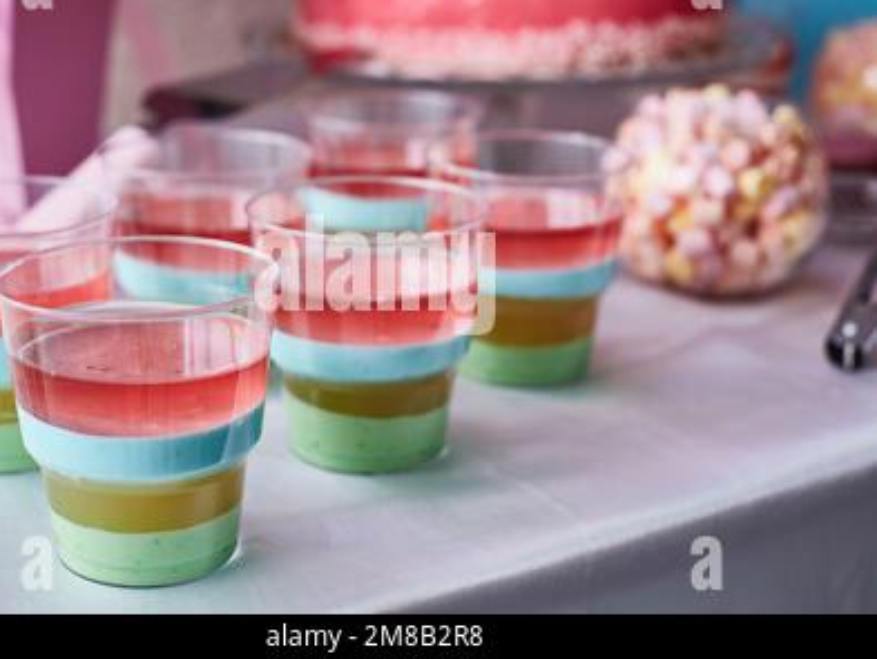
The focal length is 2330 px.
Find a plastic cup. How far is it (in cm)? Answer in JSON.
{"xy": [139, 398], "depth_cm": 66.7}
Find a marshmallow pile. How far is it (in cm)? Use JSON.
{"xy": [717, 190], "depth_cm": 91.2}
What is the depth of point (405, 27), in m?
1.12
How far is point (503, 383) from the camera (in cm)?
84.7
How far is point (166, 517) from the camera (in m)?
0.68
